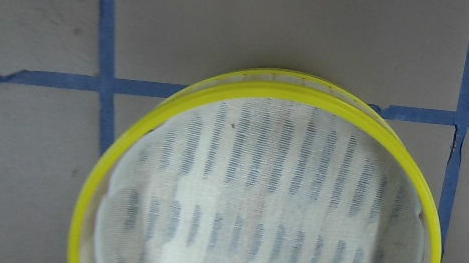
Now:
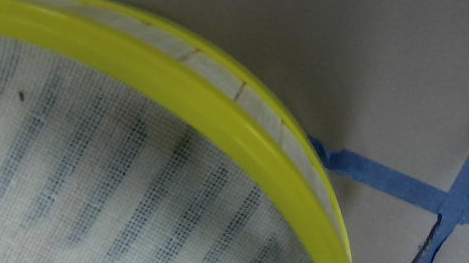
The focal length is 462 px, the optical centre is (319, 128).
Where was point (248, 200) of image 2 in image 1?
[350, 143]
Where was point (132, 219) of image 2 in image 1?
[297, 170]
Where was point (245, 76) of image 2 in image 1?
[329, 83]
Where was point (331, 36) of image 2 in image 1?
[365, 48]
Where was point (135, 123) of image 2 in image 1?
[286, 122]
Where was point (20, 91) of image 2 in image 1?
[231, 123]
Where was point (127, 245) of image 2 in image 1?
[298, 184]
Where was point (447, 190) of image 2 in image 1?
[455, 110]
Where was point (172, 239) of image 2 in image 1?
[319, 174]
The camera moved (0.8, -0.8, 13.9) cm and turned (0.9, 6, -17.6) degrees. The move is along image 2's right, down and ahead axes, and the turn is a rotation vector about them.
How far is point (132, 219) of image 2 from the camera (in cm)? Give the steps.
In image 1: (297, 170)
Lens distortion: small
With the camera's turn undone = (297, 170) rotated by (-0.9, -6, 17.6) degrees = (236, 162)
Shift in x = 236 - 132 = 104 px
Pixels from centre = 236 - 319 = -83 px
Depth = (focal length * move right - pixels from centre * move ahead) / shift = (462 * 0.8 - (-83) * 13.9) / 104 = (369.6 - (-1153.7)) / 104 = 1523.3 / 104 = 14.6 cm
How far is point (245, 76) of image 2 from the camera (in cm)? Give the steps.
In image 1: (329, 83)
Lens distortion: small
With the camera's turn undone = (329, 83) rotated by (-0.9, -6, 17.6) degrees = (293, 88)
Shift in x = 293 - 245 = 48 px
Pixels from centre = 293 - 319 = -26 px
Depth = (focal length * move right - pixels from centre * move ahead) / shift = (462 * 0.8 - (-26) * 13.9) / 48 = (369.6 - (-361.4)) / 48 = 731 / 48 = 15.2 cm
